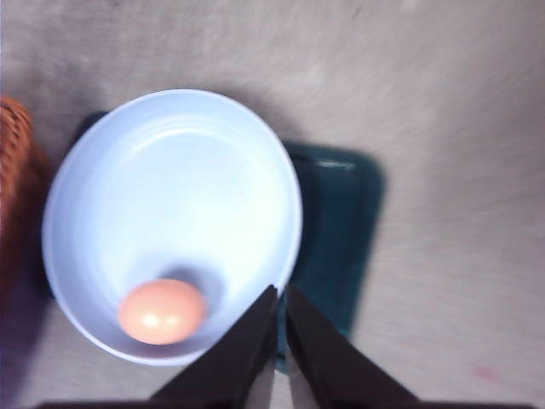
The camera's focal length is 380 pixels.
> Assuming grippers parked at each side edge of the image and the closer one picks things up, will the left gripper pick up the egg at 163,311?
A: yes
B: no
A
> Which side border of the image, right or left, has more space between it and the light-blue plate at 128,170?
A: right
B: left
A
